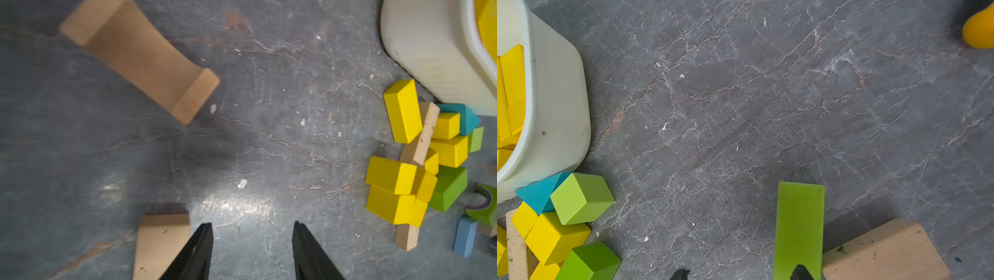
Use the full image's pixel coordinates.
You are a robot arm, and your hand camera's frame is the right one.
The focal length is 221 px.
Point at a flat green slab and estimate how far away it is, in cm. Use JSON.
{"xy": [799, 230], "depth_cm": 13.9}
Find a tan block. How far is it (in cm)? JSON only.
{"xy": [881, 266], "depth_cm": 12.6}
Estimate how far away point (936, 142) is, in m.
0.15
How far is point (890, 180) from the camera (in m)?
0.16
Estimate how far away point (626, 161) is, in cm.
21.2
